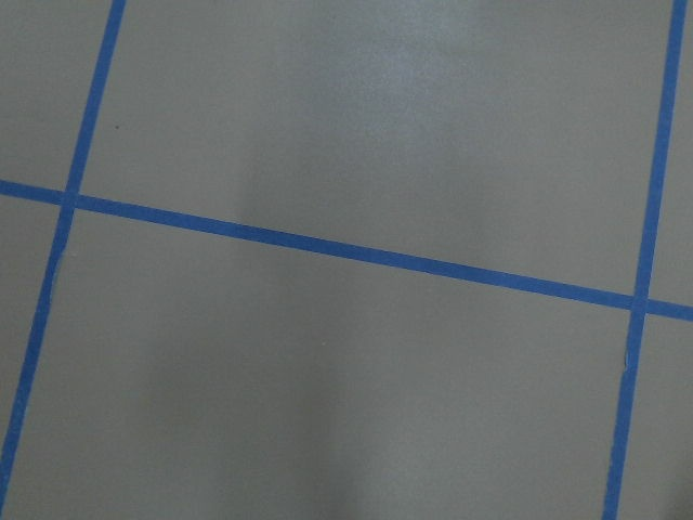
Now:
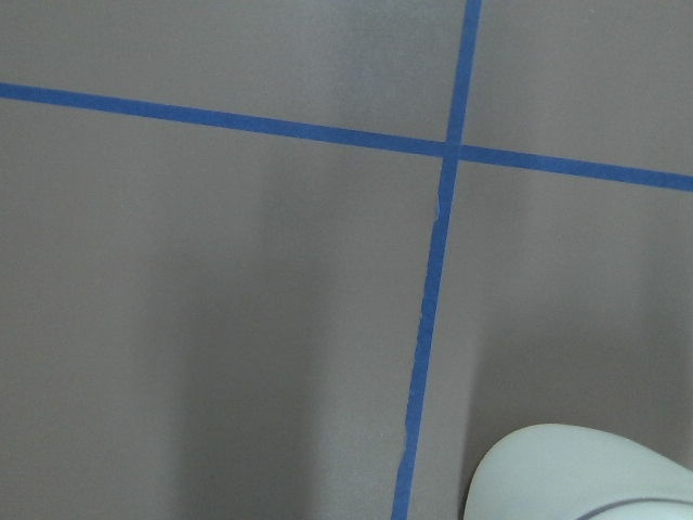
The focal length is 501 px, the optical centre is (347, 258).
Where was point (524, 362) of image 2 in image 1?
out of view
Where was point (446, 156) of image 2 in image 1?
[634, 309]
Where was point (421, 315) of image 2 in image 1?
[610, 464]
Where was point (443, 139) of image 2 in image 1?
[631, 293]
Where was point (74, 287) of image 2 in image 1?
[270, 422]
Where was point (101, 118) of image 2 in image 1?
[304, 257]
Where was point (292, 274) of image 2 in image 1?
[485, 418]
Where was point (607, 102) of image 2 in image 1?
out of view
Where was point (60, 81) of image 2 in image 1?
[265, 220]
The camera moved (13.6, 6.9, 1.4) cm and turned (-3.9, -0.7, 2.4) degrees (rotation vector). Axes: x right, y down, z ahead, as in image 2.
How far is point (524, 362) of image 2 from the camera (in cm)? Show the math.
In image 1: out of view, so can't triangulate
Depth by eye ~ 32.2 cm
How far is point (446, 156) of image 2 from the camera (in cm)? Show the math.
In image 1: (634, 309)
Lens distortion: small
With the camera's turn undone = (634, 309) rotated by (3.9, 0.7, -2.4) degrees = (642, 263)
Shift in x = 642 - 446 = 196 px
Pixels from centre = 642 - 347 = 295 px
Depth = (focal length * move right - pixels from centre * move ahead) / shift = (501 * 13.6 - 295 * 1.4) / 196 = (6813.6 - 413) / 196 = 6400.6 / 196 = 32.7 cm
